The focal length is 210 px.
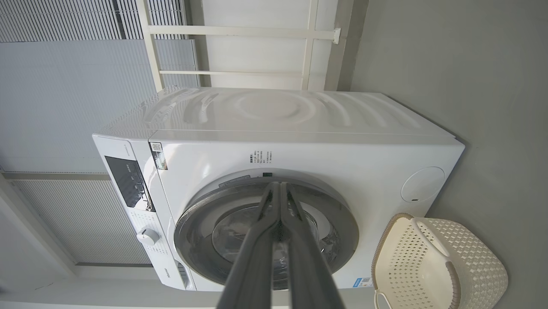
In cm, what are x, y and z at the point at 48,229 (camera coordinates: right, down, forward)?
(-178.8, 59.4, 155.4)

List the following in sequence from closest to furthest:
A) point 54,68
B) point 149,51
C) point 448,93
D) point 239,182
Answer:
point 239,182
point 448,93
point 149,51
point 54,68

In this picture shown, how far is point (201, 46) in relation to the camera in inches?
40.19

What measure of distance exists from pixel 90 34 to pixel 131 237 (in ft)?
4.643

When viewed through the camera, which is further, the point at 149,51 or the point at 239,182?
the point at 149,51

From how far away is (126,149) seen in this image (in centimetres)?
40.0

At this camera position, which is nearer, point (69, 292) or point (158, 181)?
point (158, 181)

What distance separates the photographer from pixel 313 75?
110.4cm

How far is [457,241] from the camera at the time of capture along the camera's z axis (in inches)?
14.54

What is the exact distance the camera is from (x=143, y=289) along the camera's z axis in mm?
1519

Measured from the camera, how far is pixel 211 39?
39.65 inches

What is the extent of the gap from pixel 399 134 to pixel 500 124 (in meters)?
0.167

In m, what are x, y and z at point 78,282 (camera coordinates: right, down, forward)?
(-1.561, 1.022, 1.571)

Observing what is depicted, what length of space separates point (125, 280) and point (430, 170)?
2108 millimetres

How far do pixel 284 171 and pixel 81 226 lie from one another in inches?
76.41

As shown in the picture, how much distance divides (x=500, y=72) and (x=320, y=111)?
0.345 m

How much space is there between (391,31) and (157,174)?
0.824 metres

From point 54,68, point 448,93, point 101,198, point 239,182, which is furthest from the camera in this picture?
point 101,198

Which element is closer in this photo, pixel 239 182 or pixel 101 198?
pixel 239 182

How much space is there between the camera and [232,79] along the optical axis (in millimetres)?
1102

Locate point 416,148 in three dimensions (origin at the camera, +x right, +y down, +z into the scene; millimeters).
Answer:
(282, -12, 407)

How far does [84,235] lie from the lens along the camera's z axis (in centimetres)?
159.0

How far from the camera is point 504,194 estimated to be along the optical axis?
0.354 meters
